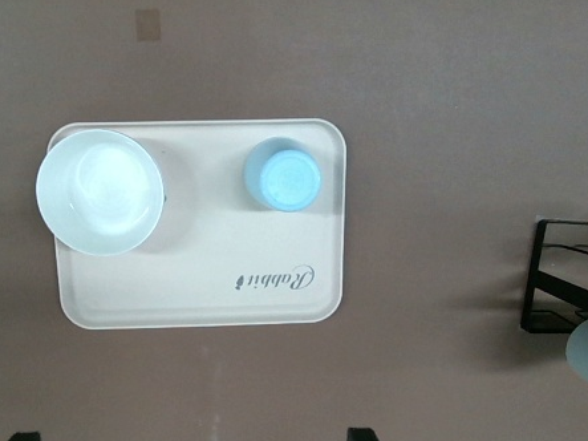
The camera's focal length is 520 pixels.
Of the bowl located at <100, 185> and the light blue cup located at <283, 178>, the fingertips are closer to the light blue cup.
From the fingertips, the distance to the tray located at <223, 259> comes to 15.7 inches.
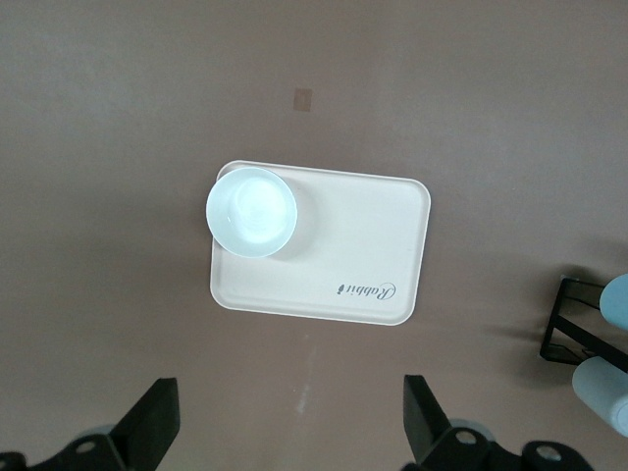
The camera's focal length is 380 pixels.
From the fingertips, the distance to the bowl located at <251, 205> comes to 15.7 inches.
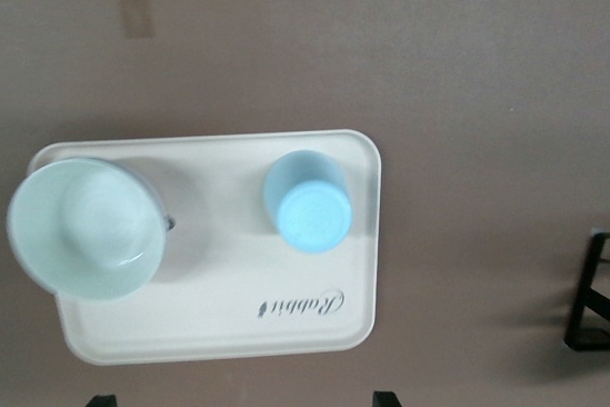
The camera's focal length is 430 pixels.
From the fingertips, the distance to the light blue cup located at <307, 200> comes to 6.7 inches.
